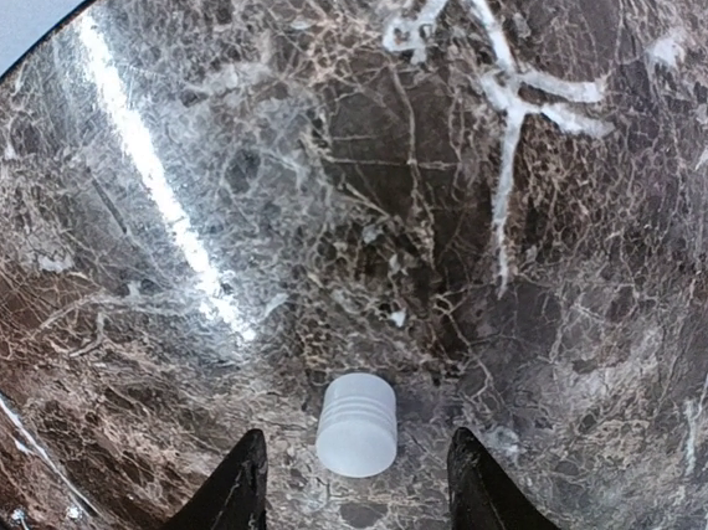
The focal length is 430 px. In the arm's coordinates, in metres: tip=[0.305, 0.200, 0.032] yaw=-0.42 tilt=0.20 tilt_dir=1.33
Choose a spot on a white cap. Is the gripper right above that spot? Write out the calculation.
White cap: at (358, 427)
Where the gripper would land: (357, 449)
Error right in the image: about 0.000 m
Error up in the image: about 0.008 m
Image right, in the arm's axes = (cos(yaw), sin(yaw)) = (cos(-0.42), sin(-0.42)) = (0.913, -0.408)
Image up, in the arm's axes = (-sin(yaw), cos(yaw)) = (0.408, 0.913)
Move = error right * image right + error up * image up = 0.000 * (0.913, -0.408) + 0.008 * (0.408, 0.913) = (0.003, 0.007) m
New position = tip + move = (0.305, 0.200) + (0.003, 0.007) = (0.308, 0.207) m
Length of the move = sqrt(0.003^2 + 0.007^2) = 0.008 m
Lined up (within 0.02 m)? 0.008 < 0.02, so yes
